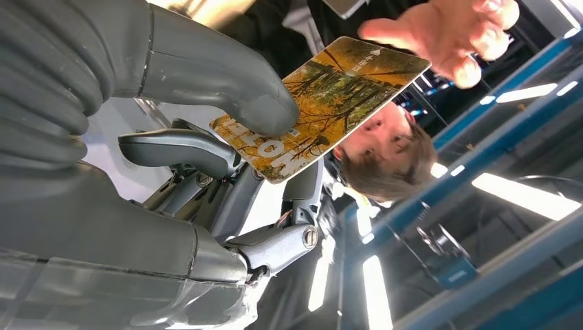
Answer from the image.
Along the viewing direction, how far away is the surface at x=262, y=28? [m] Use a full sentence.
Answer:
From where the picture was taken, the surface at x=262, y=28 is about 0.62 m away.
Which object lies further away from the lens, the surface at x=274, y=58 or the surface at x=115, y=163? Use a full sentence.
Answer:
Of the surface at x=274, y=58 and the surface at x=115, y=163, the one farther from the camera is the surface at x=115, y=163.
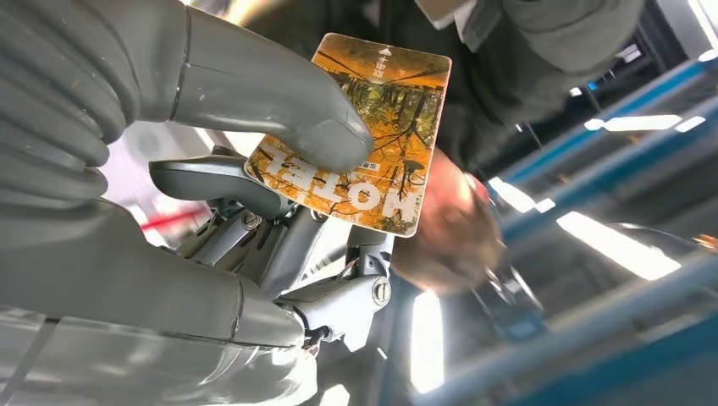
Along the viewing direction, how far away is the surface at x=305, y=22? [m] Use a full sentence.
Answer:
From where the picture was taken, the surface at x=305, y=22 is about 0.56 m away.
